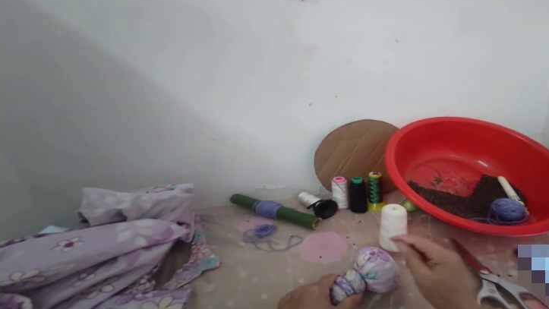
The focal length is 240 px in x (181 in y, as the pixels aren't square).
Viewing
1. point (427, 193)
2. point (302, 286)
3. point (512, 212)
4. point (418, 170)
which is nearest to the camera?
point (302, 286)

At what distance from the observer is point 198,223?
64.9cm

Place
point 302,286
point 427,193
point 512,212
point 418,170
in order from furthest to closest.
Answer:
point 418,170
point 427,193
point 512,212
point 302,286

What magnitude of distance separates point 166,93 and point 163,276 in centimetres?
50.3

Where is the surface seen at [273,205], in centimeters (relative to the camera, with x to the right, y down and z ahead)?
(0.3, 16.7, 60.1)

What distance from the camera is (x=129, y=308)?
15.04 inches

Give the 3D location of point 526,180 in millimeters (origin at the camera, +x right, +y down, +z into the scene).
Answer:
(590, 84, 429)

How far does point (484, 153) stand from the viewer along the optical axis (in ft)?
1.596

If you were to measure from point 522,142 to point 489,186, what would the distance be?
161mm

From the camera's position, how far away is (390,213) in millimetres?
369

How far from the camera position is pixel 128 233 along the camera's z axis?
17.38 inches

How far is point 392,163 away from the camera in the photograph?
0.456 metres

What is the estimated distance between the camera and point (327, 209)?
57.5 cm

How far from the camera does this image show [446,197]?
0.490 metres

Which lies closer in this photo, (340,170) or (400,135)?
(400,135)

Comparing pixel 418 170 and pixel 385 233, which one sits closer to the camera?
pixel 385 233

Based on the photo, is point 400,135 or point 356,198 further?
point 356,198

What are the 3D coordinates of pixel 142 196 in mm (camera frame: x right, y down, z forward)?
(-209, 94, 471)

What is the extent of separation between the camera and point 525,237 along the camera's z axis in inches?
13.72

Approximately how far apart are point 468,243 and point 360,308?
0.861 feet

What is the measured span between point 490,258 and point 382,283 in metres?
0.226

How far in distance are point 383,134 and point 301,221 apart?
0.359m

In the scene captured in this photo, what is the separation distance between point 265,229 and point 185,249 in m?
0.163
